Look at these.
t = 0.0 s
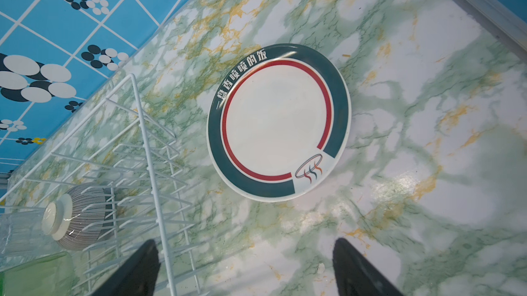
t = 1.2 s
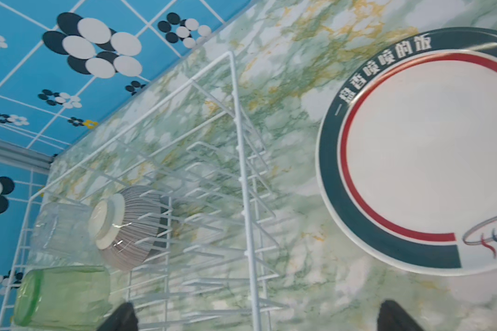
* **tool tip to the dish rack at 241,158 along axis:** 0.144 m
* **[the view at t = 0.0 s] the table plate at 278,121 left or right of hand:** right
